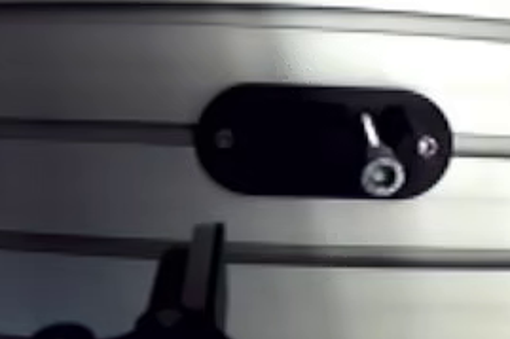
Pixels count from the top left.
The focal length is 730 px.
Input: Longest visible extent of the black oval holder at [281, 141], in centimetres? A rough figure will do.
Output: 11 cm or so.
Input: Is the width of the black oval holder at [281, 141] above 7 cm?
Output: No.
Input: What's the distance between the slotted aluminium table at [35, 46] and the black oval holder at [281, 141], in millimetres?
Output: About 112 mm, straight-line.
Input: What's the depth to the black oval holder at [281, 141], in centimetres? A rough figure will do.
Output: 28 cm, roughly.
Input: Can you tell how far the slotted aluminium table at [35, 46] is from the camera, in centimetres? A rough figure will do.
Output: The depth is 29 cm.
